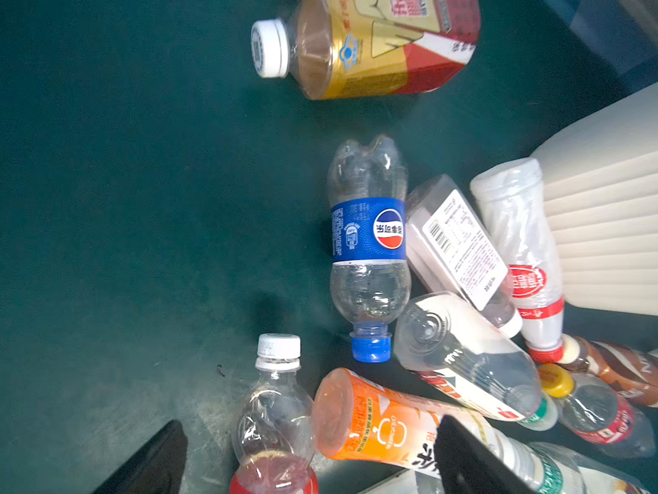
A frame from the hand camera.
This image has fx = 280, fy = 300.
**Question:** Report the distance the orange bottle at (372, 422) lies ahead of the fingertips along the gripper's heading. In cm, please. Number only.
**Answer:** 6.1

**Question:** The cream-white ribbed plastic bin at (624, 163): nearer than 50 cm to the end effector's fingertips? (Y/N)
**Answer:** Y.

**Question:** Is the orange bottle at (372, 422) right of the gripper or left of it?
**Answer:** right

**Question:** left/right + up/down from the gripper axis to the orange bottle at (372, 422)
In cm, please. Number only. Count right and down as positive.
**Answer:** (4.5, 8.1)

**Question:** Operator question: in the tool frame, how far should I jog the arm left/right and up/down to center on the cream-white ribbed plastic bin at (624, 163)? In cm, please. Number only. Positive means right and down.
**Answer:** (27.7, -5.8)

